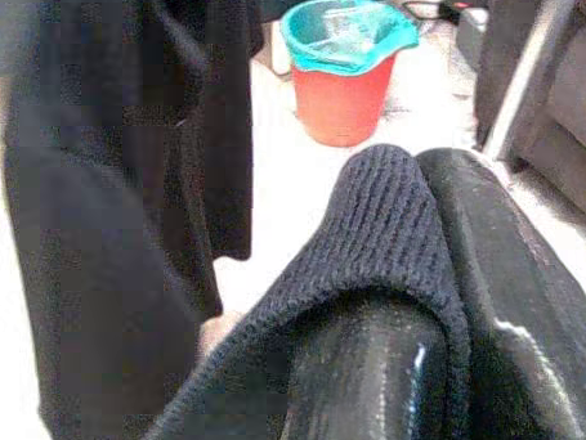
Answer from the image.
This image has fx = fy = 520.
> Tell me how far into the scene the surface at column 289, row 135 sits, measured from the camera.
approx. 47.9 inches
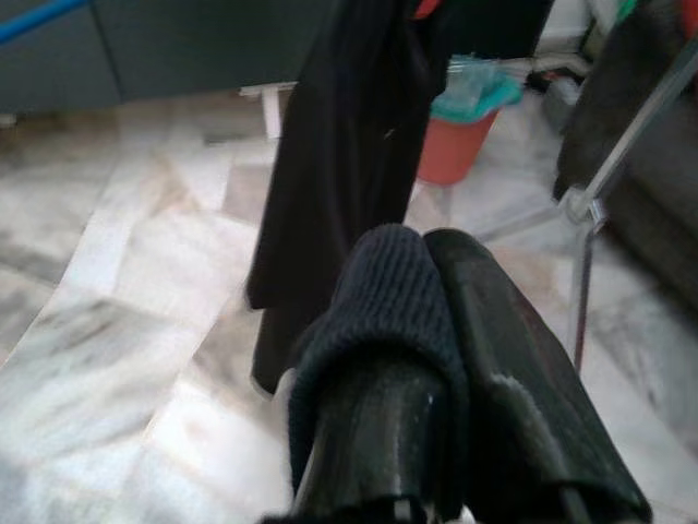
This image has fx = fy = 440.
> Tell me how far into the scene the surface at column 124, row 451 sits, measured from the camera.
approx. 28.6 inches
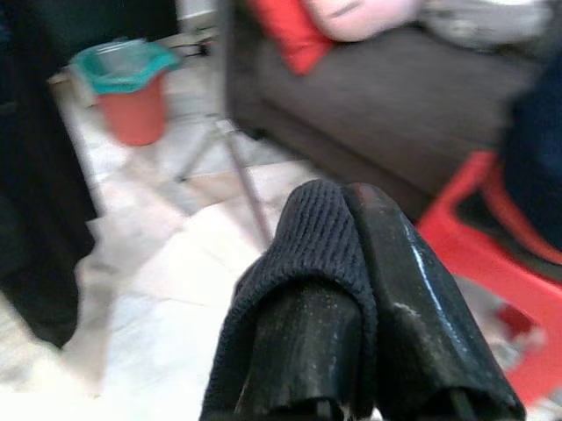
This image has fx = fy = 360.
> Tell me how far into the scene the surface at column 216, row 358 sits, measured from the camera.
approx. 2.6 inches
